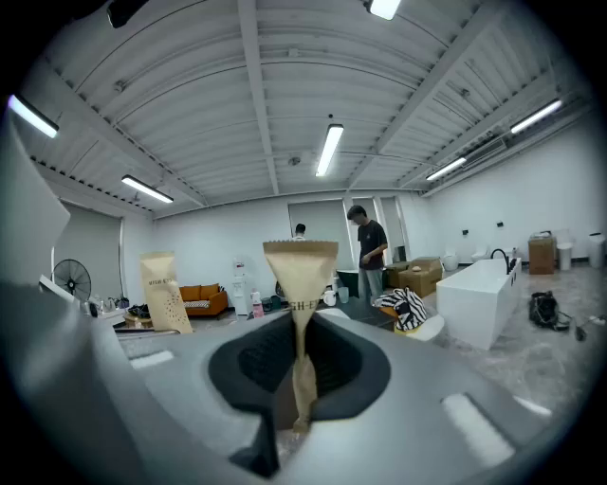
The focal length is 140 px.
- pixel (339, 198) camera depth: 3941 millimeters
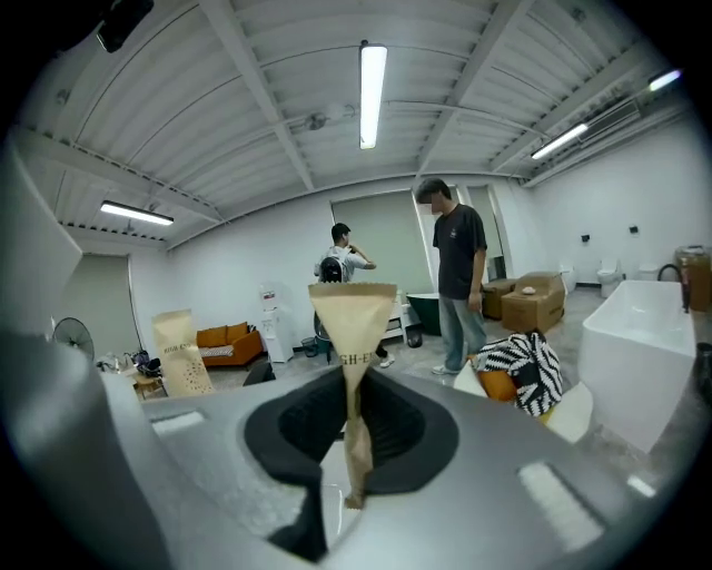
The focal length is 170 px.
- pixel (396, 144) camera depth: 2052 millimeters
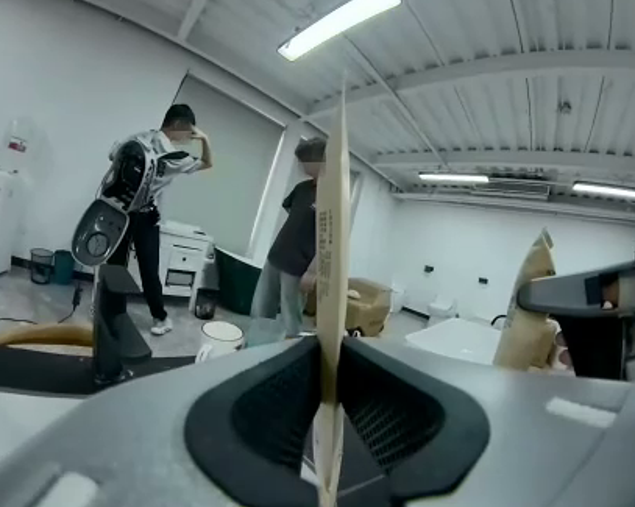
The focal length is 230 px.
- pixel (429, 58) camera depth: 1606 millimeters
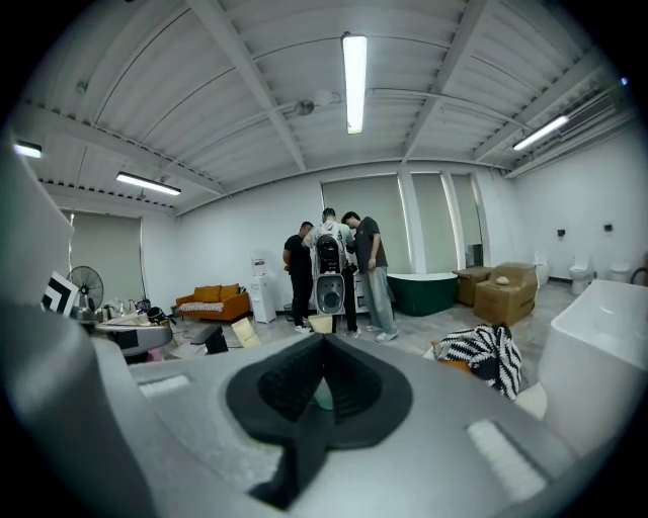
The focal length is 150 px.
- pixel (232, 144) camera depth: 1773 millimeters
